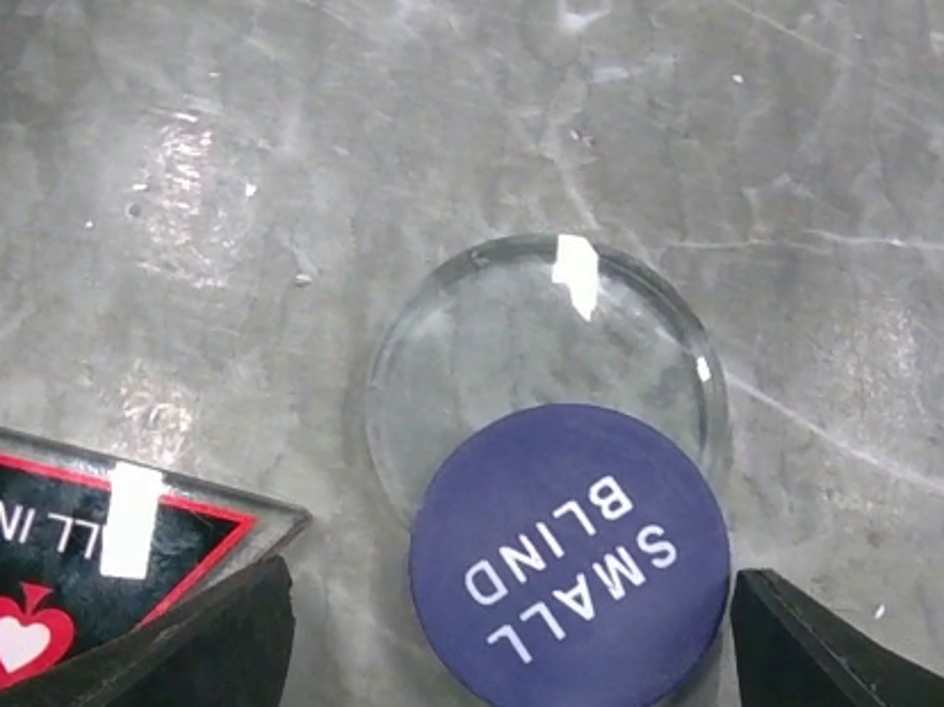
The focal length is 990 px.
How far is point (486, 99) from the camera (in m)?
0.17
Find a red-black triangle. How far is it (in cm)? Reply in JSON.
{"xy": [28, 578], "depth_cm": 14.6}
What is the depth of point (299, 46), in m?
0.17
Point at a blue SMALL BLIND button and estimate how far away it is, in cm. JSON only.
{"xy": [571, 566], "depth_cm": 14.4}
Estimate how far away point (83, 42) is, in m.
0.17
